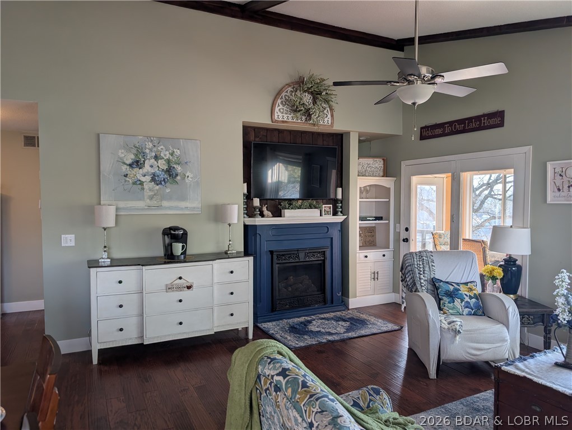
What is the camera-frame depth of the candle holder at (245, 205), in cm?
504.7
